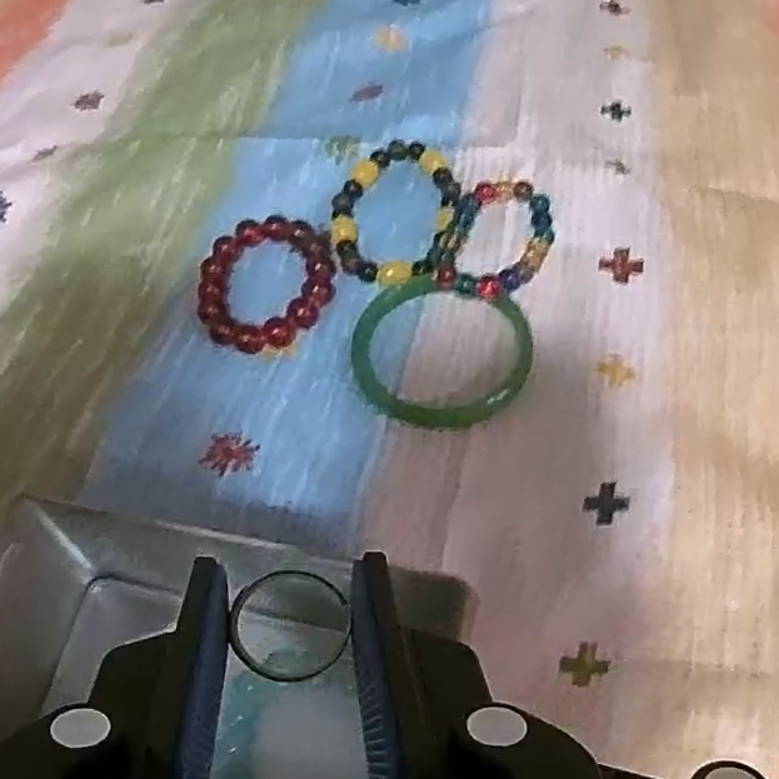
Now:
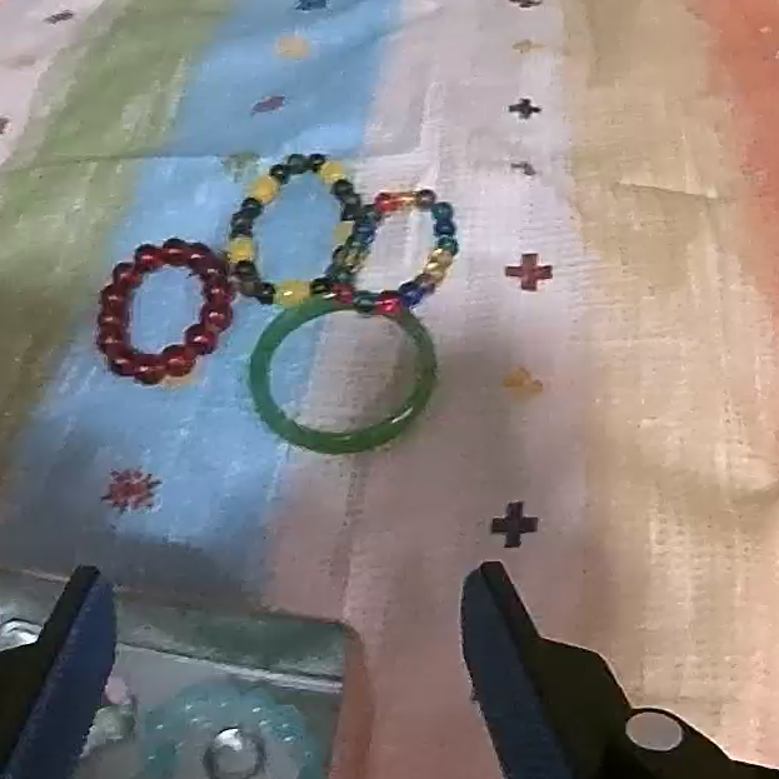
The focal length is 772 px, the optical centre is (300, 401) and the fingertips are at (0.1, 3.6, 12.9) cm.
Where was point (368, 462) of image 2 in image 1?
[465, 437]
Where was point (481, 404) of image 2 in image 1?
[575, 388]
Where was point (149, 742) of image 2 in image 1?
[237, 703]
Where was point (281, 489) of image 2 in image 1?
[380, 459]
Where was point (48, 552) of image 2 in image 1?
[142, 510]
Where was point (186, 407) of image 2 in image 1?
[287, 377]
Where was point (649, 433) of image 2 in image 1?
[733, 424]
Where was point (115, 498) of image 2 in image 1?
[214, 460]
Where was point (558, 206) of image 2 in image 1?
[649, 205]
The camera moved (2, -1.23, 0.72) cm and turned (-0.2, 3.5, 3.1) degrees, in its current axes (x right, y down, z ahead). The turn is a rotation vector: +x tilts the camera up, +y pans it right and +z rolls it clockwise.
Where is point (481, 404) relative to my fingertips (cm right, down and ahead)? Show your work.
Same point in image 1: (575, 388)
Lens distortion: too large to triangulate
Estimated depth ≈ 28.1 cm
Right of the camera = (x - centre x) × depth / focal length = (481 - 300) × 28.1 / 772 = 6.6 cm
Down from the camera = (y - centre y) × depth / focal length = (404 - 401) × 28.1 / 772 = 0.1 cm
Offset = (right, down, depth) - fingertips = (6.6, 0.1, 28.1) - (0.1, 3.6, 12.9) = (6.5, -3.5, 15.2) cm
Would closing now pinch that exact spot? no
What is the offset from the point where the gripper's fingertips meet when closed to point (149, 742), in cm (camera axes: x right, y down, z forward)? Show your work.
Same point in image 1: (237, 703)
Lens distortion: too large to triangulate
Estimated depth ≈ 23.4 cm
Right of the camera ≈ -5.0 cm
Down from the camera ≈ 11.3 cm
Offset = (right, down, depth) - fingertips = (-5.0, 11.3, 23.4) - (0.1, 3.6, 12.9) = (-5.1, 7.7, 10.5) cm
Would closing now pinch that exact spot? no
